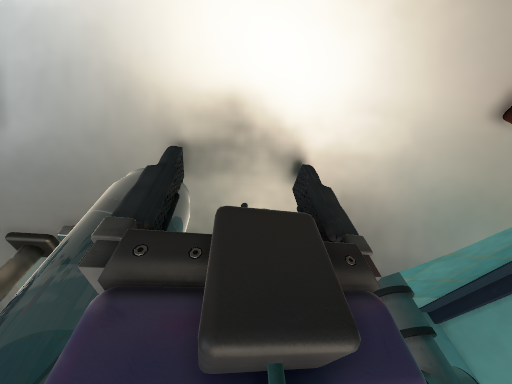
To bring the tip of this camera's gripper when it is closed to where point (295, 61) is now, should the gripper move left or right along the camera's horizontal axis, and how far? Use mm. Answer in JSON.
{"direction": "right", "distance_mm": 36}

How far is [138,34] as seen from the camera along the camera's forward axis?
0.106m

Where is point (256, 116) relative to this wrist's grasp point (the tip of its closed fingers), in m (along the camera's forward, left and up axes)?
(-0.018, -0.011, 0.038)

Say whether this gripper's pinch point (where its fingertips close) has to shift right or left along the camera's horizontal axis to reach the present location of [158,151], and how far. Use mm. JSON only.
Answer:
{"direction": "left", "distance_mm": 68}

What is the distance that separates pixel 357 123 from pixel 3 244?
1.279ft

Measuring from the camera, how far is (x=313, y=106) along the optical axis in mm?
137

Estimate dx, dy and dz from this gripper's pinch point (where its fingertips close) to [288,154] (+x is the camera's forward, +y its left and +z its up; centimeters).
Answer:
(0.4, -3.9, 1.4)

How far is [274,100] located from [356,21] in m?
0.061

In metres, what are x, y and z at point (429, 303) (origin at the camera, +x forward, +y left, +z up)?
(2.694, -2.500, -1.606)

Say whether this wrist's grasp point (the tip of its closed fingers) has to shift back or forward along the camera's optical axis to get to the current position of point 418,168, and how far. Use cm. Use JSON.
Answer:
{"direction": "forward", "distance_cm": 2.2}

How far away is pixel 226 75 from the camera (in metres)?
0.121

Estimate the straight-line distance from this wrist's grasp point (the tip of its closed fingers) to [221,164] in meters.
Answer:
0.021

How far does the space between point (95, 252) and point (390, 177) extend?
227 mm

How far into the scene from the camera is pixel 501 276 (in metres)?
2.208

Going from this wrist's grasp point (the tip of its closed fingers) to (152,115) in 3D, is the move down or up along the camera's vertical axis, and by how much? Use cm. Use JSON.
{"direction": "up", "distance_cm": 3.7}

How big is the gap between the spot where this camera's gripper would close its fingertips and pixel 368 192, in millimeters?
135

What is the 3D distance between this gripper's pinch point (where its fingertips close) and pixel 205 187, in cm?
4.5

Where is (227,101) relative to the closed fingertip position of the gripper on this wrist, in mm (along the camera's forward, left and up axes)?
(-26, 9, 45)

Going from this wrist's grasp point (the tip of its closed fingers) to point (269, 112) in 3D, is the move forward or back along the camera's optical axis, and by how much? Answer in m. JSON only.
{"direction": "back", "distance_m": 0.019}

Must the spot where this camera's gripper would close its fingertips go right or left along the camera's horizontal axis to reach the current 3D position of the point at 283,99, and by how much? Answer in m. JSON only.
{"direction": "right", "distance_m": 0.030}
